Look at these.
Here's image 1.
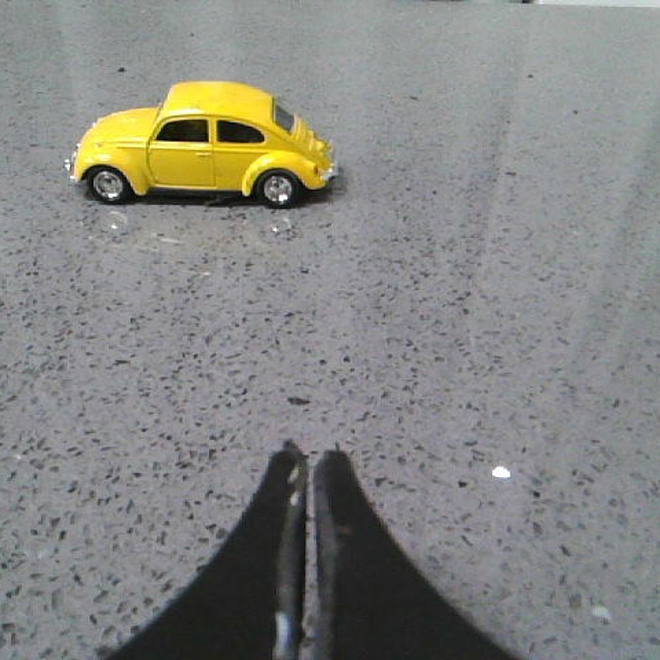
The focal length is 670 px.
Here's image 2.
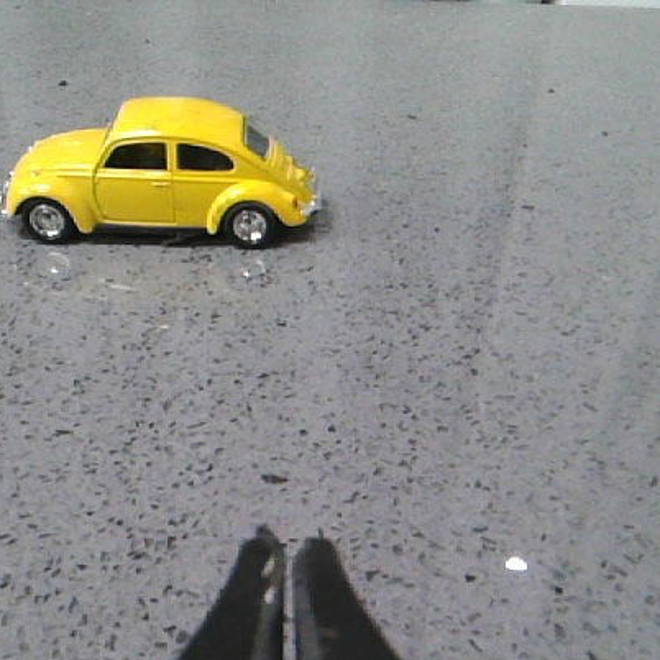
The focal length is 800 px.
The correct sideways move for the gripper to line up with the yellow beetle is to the left.
